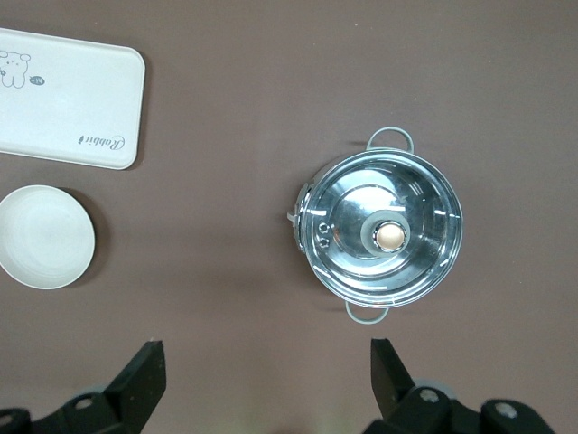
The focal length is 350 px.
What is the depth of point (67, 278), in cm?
66.7
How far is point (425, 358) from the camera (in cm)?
68.2
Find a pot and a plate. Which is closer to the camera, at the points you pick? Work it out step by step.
Pot: pixel (383, 237), depth ≈ 47.9 cm
Plate: pixel (41, 237), depth ≈ 67.1 cm
Compare the depths: 47.9 < 67.1
Closer: pot
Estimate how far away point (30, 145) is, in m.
0.653
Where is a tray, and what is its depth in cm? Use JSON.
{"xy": [62, 96], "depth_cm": 64.1}
